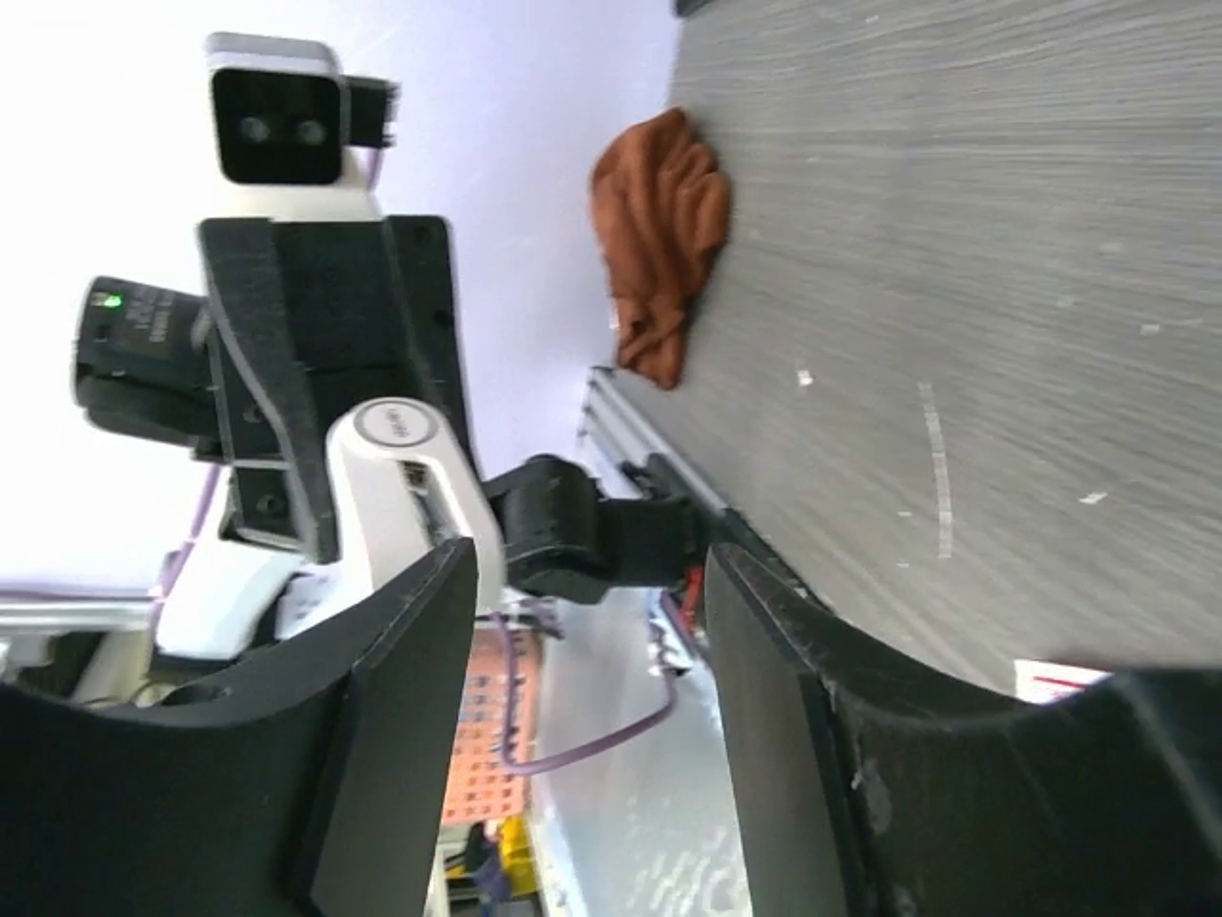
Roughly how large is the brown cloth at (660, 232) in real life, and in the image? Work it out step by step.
True span: about 20.3 cm
Edge pixels: (660, 115), (660, 386)
Span in pixels = 386 - 115 = 271 px
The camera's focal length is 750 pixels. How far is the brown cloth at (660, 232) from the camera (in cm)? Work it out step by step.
Distance from the camera = focal length * true span / span in pixels = 750 * 20.3 / 271 = 56.2 cm
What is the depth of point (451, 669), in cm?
11.9
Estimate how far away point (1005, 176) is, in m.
0.30
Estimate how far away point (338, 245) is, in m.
0.26
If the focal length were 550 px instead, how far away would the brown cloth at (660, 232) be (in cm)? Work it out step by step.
Distance from the camera = focal length * true span / span in pixels = 550 * 20.3 / 271 = 41.2 cm
